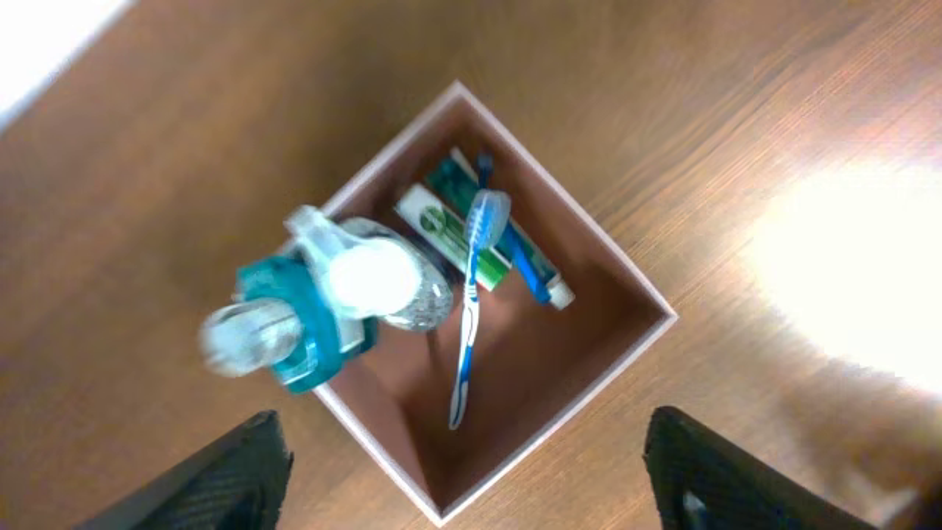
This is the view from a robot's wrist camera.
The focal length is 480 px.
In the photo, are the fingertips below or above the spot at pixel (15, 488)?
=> Above.
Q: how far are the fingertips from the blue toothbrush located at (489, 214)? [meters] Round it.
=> Roughly 0.22 meters.
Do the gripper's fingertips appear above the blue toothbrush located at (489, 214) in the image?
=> No.
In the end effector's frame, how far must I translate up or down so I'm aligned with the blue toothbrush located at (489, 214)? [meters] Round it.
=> 0.03 meters down.
